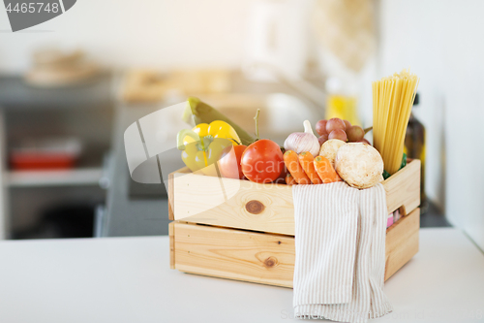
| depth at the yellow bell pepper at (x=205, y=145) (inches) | 43.0 |
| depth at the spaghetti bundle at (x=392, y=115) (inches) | 43.2 |
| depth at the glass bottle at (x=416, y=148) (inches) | 55.9 |
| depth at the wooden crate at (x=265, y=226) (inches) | 41.5 |
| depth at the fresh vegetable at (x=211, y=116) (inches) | 47.4 |
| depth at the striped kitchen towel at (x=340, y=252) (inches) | 39.0 |
